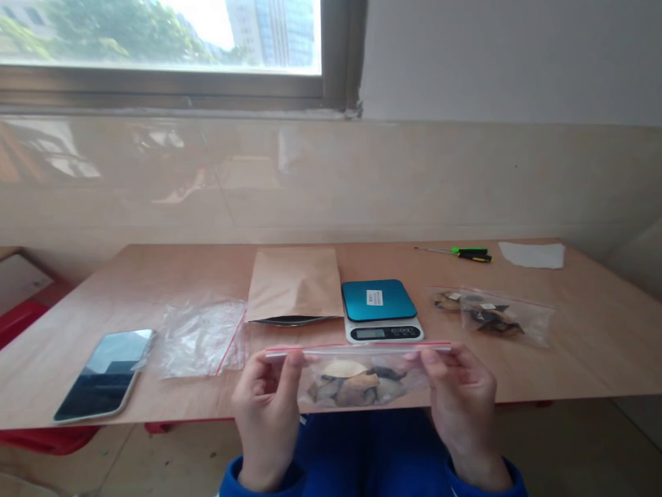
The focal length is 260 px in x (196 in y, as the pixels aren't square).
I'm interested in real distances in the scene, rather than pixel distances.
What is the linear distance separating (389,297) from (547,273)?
427mm

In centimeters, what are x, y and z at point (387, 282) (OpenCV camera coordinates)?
(12.1, 9.8, 53.6)

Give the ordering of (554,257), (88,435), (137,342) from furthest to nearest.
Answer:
1. (88,435)
2. (554,257)
3. (137,342)

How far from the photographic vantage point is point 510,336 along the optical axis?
1.369 ft

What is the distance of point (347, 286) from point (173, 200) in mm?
540

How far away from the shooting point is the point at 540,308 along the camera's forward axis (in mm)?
441

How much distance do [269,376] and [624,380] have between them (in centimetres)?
53.1

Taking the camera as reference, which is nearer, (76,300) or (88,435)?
(76,300)

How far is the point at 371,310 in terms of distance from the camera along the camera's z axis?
0.461 metres

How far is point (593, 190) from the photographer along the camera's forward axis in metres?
0.658

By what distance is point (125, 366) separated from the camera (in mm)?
380

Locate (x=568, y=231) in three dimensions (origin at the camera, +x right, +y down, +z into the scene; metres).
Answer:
(0.685, -0.064, 0.729)

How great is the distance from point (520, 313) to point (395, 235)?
36.2 centimetres

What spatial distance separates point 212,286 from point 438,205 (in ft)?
1.922

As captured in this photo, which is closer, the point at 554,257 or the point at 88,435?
the point at 554,257

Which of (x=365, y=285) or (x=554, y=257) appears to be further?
(x=554, y=257)

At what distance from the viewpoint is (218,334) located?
1.433ft

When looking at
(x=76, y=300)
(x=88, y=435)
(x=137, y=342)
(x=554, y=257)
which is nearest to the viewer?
(x=137, y=342)

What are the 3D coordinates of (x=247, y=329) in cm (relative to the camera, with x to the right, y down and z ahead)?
(-14.9, 19.5, 45.5)

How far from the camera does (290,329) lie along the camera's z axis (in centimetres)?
45.3

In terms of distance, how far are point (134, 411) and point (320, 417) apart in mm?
280

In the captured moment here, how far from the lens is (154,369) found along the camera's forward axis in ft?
1.227

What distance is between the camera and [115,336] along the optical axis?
0.441 meters
